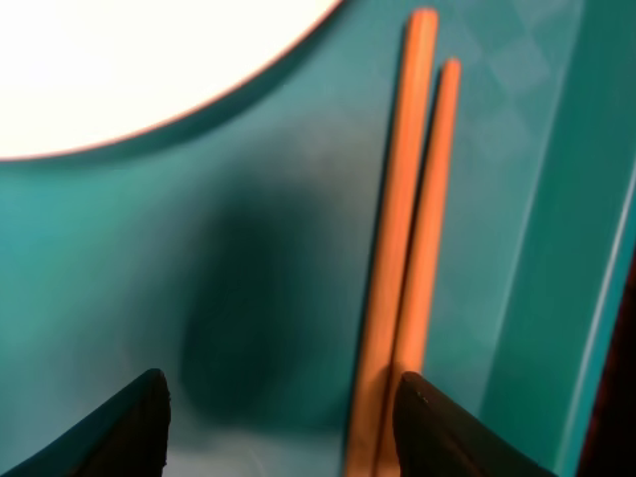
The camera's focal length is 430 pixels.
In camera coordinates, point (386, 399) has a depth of 4.3 in.
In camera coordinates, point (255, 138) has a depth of 4.2 in.
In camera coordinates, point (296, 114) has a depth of 4.2 in.
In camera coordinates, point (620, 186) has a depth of 4.0 in.
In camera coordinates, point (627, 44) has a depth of 4.1 in.
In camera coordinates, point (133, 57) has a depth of 3.8 in.
